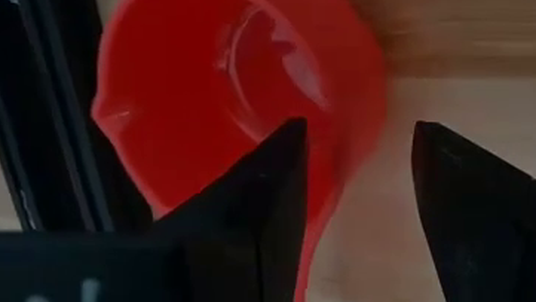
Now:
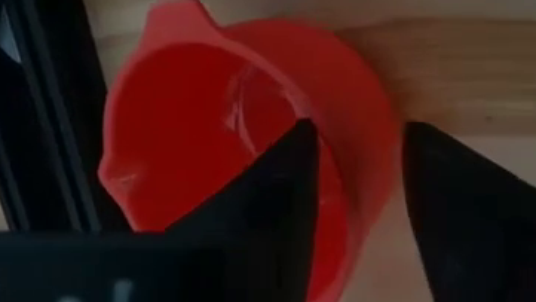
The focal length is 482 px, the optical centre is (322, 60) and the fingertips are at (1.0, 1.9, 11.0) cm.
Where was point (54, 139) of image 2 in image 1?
[51, 82]
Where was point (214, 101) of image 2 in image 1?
[214, 40]
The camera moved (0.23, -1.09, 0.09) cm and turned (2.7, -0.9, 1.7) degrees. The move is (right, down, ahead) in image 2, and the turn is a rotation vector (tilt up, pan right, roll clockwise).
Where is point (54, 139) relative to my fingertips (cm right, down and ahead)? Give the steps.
Match in image 1: (51, 82)
Lens distortion: small
Corrected for the turn = (51, 82) rotated by (-2.7, 0.9, -1.7) degrees = (61, 112)
Disparity in y = 112 − 139 = -27 px
Pixels from centre = 112 − 60 = 52 px
Depth = (focal length × move down − pixels from centre × move ahead) ÷ disparity = (482 × (-1.09) − 52 × 0.09) ÷ (-27) = (-525.38 − 4.68) ÷ (-27) = -530.06 ÷ (-27) = 19.6 cm
Right of the camera = (x − centre x) × depth ÷ focal length = (54 − 322) × 19.6 ÷ 482 = -10.9 cm
Down from the camera = (y − centre y) × depth ÷ focal length = (139 − 60) × 19.6 ÷ 482 = 3.2 cm
Offset = (right, down, depth) − fingertips = (-10.9, 3.2, 19.6) − (1.0, 1.9, 11.0) = (-11.9, 1.3, 8.6) cm
Between the fingers? no
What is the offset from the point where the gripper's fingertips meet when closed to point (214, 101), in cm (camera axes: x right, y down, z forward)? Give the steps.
Match in image 1: (214, 40)
Lens distortion: small
Corrected for the turn = (214, 40) rotated by (-2.7, 0.9, -1.7) degrees = (222, 66)
Disparity in y = 66 − 101 = -35 px
Pixels from centre = 66 − 60 = 6 px
Depth = (focal length × move down − pixels from centre × move ahead) ÷ disparity = (482 × (-1.09) − 6 × 0.09) ÷ (-35) = (-525.38 − 0.54) ÷ (-35) = -525.92 ÷ (-35) = 15.0 cm
Right of the camera = (x − centre x) × depth ÷ focal length = (214 − 322) × 15.0 ÷ 482 = -3.4 cm
Down from the camera = (y − centre y) × depth ÷ focal length = (101 − 60) × 15.0 ÷ 482 = 1.3 cm
Offset = (right, down, depth) − fingertips = (-3.4, 1.3, 15.0) − (1.0, 1.9, 11.0) = (-4.4, -0.6, 4.0) cm
Between the fingers? no
